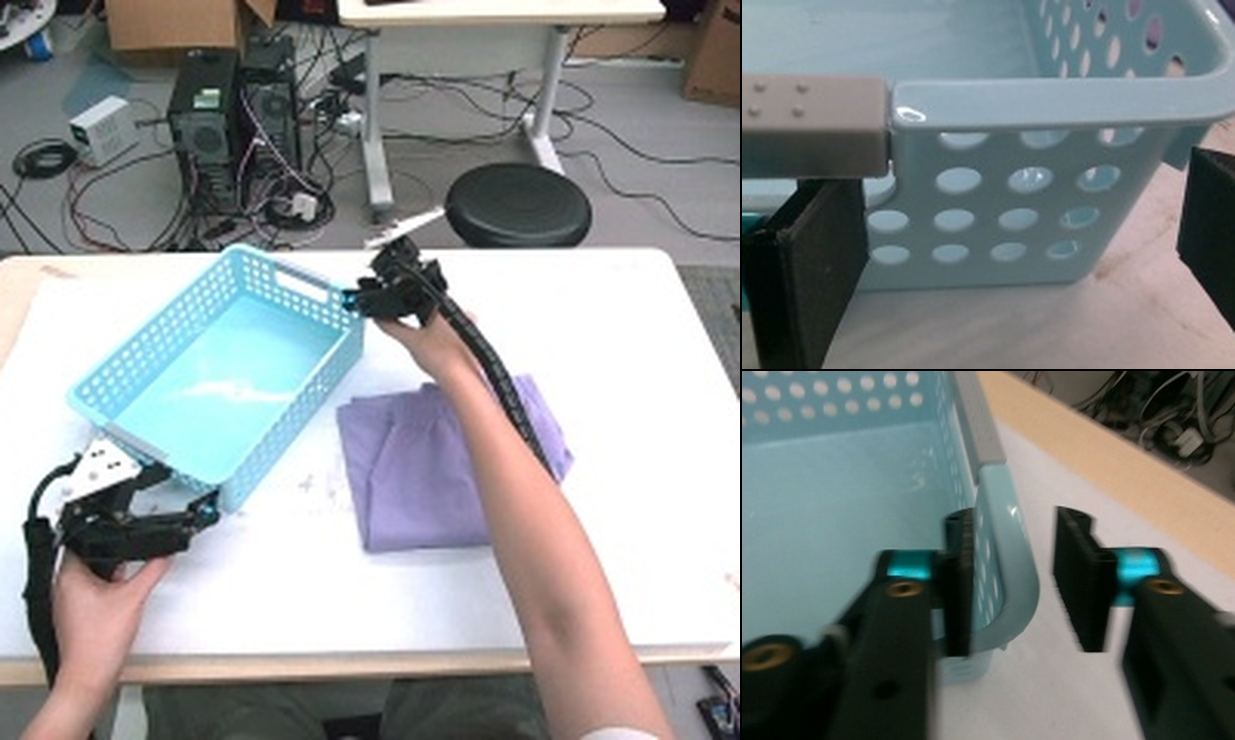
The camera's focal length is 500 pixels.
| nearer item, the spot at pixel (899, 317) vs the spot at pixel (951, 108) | the spot at pixel (951, 108) |
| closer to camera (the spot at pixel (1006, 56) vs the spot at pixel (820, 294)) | the spot at pixel (820, 294) |
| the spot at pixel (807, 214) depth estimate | 73 mm |
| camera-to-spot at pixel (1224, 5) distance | 252 mm |
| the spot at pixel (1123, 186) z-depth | 104 mm |
